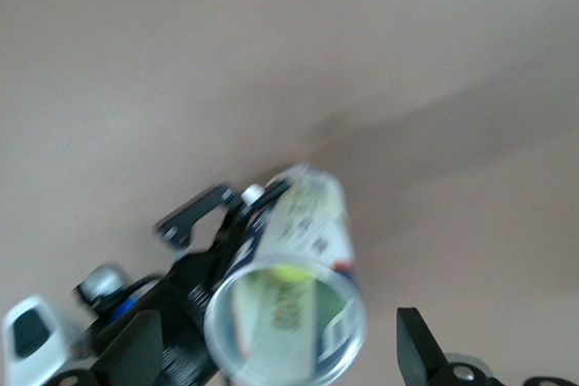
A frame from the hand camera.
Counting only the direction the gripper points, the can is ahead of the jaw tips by 8 centimeters.
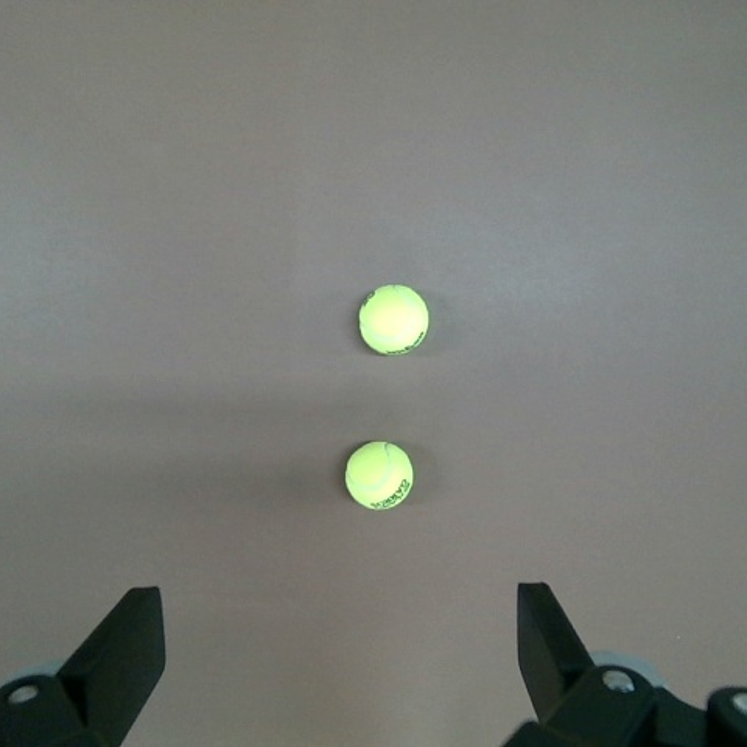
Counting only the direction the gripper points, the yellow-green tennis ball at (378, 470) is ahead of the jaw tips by 40 centimeters.
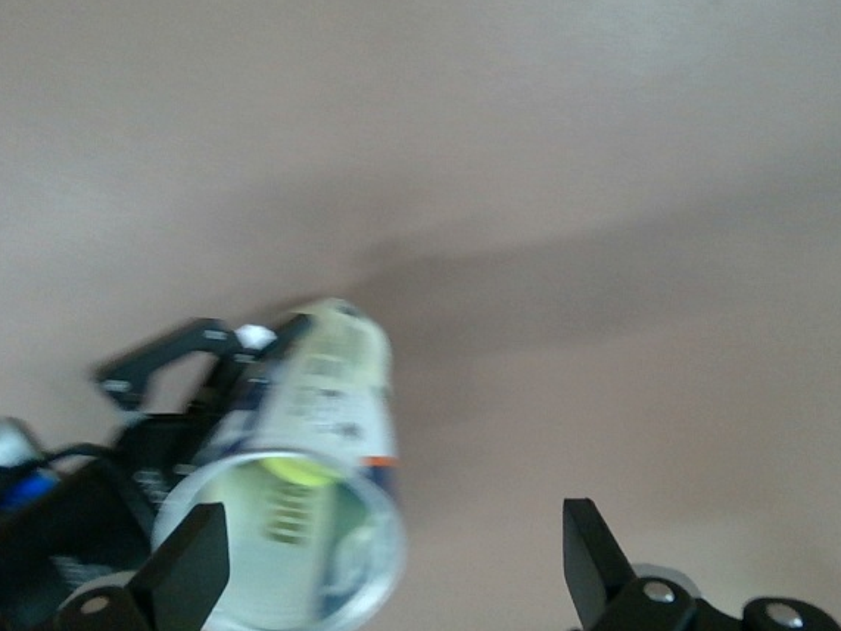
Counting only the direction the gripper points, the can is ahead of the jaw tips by 4 centimeters.
